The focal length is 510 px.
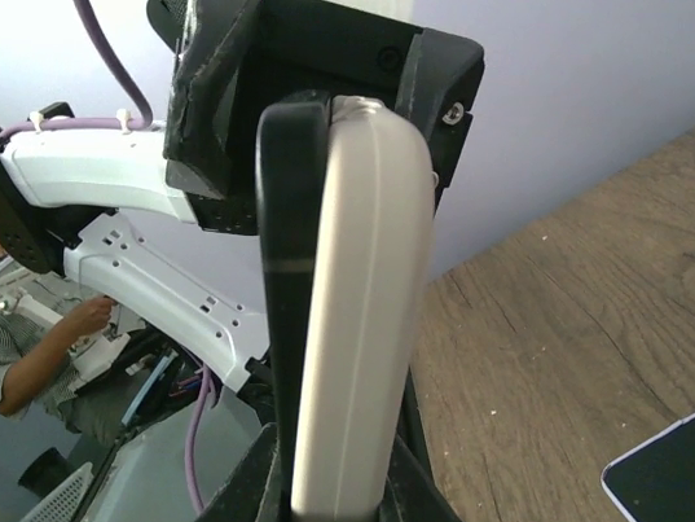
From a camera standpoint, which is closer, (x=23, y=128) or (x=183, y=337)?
(x=23, y=128)

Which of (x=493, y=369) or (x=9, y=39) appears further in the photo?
(x=9, y=39)

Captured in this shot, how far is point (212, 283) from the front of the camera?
768 millimetres

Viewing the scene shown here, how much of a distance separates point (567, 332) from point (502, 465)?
0.146 metres

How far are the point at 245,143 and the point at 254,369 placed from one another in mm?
293

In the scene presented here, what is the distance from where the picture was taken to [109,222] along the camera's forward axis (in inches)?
17.12

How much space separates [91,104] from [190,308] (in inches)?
16.22

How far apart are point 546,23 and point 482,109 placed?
0.400 feet

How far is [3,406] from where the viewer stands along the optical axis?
1.251 m

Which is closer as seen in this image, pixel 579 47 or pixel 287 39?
pixel 287 39

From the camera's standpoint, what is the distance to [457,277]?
67.2cm

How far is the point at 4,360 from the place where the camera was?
1.231 metres

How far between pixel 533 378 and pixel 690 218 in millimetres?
226

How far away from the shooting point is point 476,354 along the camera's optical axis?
0.527 metres

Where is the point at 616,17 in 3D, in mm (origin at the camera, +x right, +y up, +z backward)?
(328, 297, -637)

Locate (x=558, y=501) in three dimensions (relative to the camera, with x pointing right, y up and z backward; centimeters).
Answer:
(14.6, -16.7, -35.1)

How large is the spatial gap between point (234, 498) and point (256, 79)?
0.141 meters

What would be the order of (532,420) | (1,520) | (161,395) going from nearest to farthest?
(532,420)
(161,395)
(1,520)

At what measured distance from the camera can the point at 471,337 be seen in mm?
553

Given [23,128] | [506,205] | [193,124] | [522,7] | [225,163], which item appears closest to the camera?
[193,124]

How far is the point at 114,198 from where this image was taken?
35.3 cm

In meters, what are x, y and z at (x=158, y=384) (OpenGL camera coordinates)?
(-0.374, -0.243, -0.972)

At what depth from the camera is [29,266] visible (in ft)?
1.424
